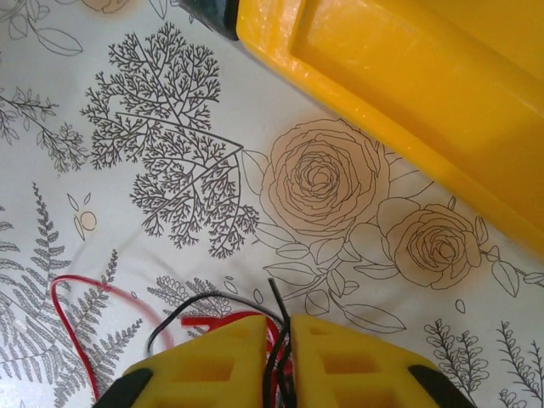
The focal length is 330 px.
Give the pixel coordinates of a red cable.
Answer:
(69, 278)

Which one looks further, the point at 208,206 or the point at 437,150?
the point at 208,206

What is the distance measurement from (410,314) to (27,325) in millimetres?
152

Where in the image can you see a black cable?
[280, 299]

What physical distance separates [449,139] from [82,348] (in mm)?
150

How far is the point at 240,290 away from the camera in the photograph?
118 millimetres

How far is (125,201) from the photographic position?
124 mm

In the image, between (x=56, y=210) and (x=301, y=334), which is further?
(x=56, y=210)

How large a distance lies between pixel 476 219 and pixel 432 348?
44 mm

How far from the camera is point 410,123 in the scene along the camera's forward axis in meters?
0.07

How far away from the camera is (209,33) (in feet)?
0.37

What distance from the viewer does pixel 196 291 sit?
12.1 cm

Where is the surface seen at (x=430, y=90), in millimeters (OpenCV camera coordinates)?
(30, -22, 63)

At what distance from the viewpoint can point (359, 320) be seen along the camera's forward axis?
0.11 m

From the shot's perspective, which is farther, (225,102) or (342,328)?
(225,102)

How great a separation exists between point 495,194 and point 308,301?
2.62 inches

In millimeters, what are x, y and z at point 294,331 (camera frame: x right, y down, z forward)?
(5, 30, 78)

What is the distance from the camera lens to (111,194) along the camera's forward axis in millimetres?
125

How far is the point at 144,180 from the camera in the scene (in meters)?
0.12
